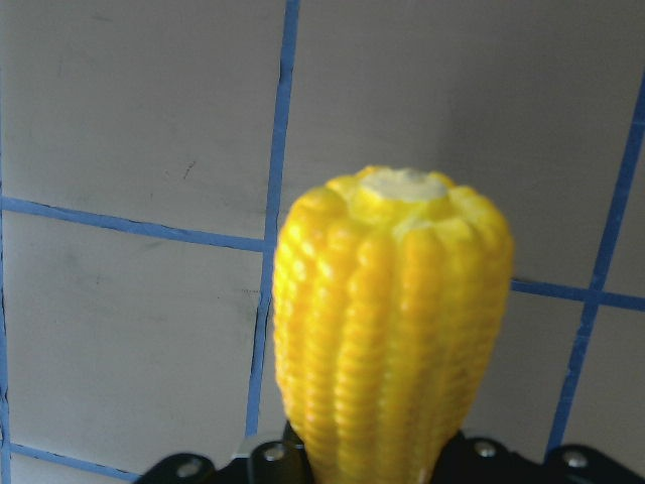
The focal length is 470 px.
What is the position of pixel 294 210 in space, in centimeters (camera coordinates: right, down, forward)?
(-0.7, -0.7, 10.0)

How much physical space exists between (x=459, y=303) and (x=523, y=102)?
0.273m

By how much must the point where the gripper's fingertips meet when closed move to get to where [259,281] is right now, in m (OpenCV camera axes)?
(-0.066, -0.026, 0.212)

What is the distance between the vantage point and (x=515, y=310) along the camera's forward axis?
34.5 cm

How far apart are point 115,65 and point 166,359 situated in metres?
0.242

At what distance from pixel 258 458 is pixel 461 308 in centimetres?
6.1

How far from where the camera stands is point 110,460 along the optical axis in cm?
43.2

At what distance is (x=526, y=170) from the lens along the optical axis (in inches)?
12.77

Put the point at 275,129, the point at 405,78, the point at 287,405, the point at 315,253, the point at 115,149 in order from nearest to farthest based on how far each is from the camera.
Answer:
the point at 315,253 < the point at 287,405 < the point at 405,78 < the point at 275,129 < the point at 115,149

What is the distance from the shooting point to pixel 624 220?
0.321 m

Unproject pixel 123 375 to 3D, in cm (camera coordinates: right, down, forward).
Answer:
(-18.0, 11.9, 41.1)

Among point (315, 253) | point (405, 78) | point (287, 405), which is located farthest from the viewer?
point (405, 78)

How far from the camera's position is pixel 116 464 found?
1.417 ft

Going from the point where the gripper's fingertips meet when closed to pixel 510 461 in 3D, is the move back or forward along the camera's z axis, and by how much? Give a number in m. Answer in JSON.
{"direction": "back", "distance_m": 0.052}

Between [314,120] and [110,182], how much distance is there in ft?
0.572

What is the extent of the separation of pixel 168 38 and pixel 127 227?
151mm

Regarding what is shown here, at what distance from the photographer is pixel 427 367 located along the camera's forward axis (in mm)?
93

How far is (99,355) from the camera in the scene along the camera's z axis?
41.1 centimetres

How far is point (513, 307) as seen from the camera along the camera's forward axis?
1.130ft

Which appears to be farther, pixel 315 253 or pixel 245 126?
pixel 245 126

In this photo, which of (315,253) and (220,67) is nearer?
(315,253)

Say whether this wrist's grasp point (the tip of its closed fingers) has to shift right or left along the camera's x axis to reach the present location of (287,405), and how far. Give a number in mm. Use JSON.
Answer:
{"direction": "left", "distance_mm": 22}

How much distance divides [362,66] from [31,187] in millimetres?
289

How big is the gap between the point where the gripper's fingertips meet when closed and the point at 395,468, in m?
0.052

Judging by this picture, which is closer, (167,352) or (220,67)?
(220,67)

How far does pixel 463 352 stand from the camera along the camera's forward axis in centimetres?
9.5

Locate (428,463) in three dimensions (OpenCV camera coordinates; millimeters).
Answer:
(25, 54, 114)
